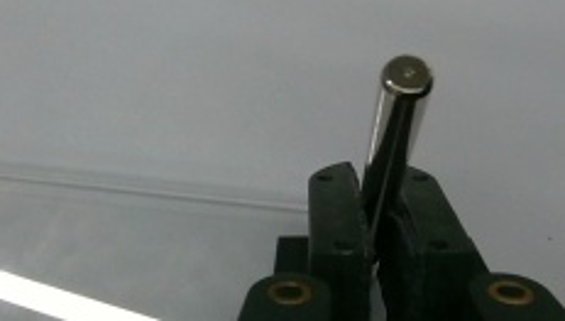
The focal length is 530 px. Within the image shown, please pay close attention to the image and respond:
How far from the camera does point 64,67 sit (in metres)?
0.152

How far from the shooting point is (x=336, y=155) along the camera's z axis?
0.133 meters

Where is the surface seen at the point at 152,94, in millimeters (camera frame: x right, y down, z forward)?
(-34, -18, 146)

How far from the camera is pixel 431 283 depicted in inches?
2.81

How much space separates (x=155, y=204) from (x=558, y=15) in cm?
12.8

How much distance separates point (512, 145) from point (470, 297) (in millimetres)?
77

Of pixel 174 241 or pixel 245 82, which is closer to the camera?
pixel 174 241

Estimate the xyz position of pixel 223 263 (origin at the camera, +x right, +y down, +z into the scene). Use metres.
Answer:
(-0.013, 0.023, 0.120)

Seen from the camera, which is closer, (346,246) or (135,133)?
(346,246)

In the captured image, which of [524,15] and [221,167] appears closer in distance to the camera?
[221,167]

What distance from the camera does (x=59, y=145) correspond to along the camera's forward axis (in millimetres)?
138

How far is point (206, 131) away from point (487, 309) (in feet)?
0.299

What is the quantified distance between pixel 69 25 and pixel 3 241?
0.067 meters

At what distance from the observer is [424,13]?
0.514 feet

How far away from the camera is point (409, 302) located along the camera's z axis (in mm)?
76

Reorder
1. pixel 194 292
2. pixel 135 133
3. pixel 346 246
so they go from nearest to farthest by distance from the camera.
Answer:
pixel 346 246 → pixel 194 292 → pixel 135 133

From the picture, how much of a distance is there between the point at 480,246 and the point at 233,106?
0.234ft

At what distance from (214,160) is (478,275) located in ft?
0.258

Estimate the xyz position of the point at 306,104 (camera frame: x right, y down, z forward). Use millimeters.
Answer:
(7, -15, 142)

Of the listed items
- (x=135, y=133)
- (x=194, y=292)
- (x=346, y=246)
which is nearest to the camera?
(x=346, y=246)

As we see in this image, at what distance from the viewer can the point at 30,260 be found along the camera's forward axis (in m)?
0.123

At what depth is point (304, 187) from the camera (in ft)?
0.424

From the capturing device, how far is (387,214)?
8.5cm
